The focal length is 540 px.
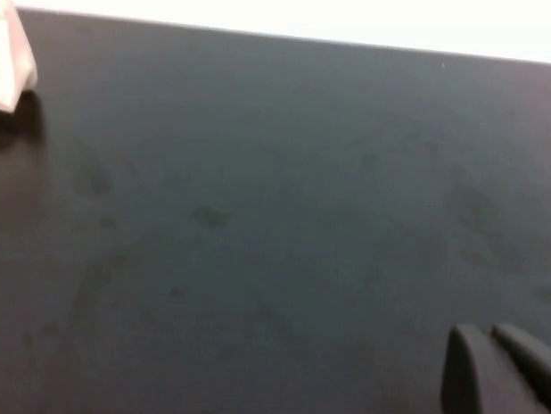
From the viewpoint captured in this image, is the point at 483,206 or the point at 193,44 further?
the point at 193,44

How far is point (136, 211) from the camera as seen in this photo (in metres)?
0.34

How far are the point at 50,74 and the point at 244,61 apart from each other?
0.17 meters

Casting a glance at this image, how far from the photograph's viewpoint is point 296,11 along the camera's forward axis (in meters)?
0.59

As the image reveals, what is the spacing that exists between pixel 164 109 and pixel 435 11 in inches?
13.49

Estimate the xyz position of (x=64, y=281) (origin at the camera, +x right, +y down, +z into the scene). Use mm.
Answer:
(-112, 40, 287)

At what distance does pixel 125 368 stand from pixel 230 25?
429 mm

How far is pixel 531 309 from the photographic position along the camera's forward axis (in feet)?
1.06

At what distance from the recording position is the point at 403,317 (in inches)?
11.94

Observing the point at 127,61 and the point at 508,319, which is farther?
the point at 127,61

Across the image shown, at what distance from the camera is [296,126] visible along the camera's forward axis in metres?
0.44

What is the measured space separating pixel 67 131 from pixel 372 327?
252 mm

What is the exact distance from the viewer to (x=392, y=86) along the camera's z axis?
1.730ft

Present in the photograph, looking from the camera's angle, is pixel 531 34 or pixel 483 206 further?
pixel 531 34

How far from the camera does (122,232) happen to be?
1.051 feet

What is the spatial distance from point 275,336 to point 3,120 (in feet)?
0.84

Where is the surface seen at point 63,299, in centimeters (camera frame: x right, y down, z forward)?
(-10.9, 4.7, 27.8)

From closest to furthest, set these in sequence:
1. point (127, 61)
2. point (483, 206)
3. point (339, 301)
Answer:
1. point (339, 301)
2. point (483, 206)
3. point (127, 61)

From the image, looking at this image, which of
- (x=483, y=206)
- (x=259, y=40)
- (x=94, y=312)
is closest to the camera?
(x=94, y=312)

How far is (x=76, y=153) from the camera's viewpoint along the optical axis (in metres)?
0.37

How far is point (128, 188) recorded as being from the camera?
1.152 ft

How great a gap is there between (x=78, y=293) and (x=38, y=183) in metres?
0.10

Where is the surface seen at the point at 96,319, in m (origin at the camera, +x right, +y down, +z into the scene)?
(-0.090, 0.057, 0.271)
